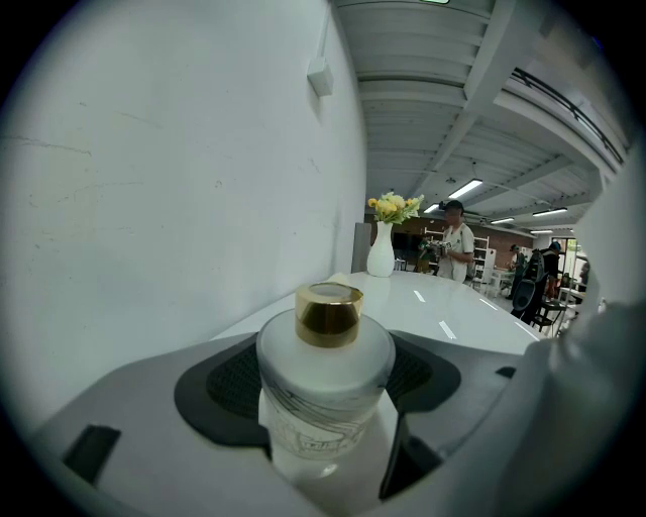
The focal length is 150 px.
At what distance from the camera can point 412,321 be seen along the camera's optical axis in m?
0.219

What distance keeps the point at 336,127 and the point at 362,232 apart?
0.857 meters

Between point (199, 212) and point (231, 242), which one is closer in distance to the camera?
point (199, 212)

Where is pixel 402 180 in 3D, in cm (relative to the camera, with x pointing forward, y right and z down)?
(334.2, 200.4, -198.7)

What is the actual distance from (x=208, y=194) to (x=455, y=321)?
40.3cm

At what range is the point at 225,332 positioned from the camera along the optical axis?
16.6 cm

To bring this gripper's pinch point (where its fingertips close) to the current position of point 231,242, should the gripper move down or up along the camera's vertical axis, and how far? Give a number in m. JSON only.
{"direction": "up", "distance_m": 0.073}

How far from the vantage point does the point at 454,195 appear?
2.699m

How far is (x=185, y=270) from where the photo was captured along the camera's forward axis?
0.393ft

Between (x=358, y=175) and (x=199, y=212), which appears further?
(x=358, y=175)

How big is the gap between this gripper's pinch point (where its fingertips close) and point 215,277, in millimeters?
145

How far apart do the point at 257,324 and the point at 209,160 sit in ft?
0.679

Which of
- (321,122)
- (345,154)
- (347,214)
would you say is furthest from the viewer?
(347,214)

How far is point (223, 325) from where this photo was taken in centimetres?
17.0

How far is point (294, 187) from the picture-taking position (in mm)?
294

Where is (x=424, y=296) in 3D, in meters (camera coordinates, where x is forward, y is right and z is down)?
(0.352, 0.267, 0.099)

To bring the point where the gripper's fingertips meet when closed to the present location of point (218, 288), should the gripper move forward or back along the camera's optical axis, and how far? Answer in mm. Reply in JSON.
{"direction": "forward", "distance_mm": 51}

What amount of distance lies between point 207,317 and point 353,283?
0.380 metres

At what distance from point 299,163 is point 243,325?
32.2 centimetres

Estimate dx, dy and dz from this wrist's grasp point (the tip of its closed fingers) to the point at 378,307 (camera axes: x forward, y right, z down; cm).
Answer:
(16.8, 9.9, 4.1)

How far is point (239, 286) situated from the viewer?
0.637 ft

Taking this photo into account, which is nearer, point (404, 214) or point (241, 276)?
point (241, 276)

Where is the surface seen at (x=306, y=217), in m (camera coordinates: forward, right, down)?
(0.368, -0.040, -0.102)

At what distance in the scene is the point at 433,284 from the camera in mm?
496

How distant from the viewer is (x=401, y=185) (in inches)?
144.52

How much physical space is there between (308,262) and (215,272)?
271mm

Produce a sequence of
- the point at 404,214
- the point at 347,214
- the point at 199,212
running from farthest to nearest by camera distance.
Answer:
1. the point at 347,214
2. the point at 404,214
3. the point at 199,212
